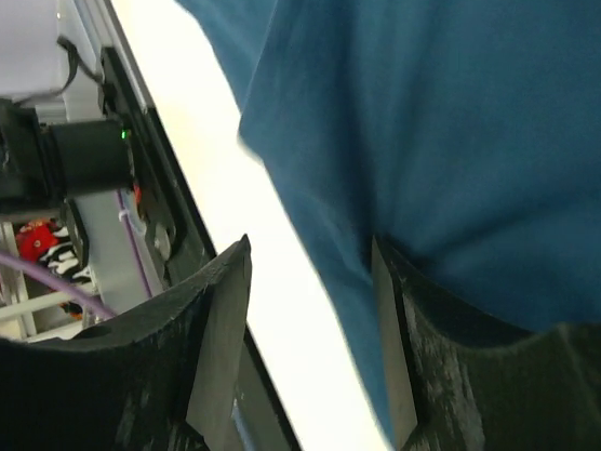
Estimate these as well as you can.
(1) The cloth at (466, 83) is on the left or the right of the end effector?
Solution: right
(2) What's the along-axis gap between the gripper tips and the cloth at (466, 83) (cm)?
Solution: 1.1 centimeters
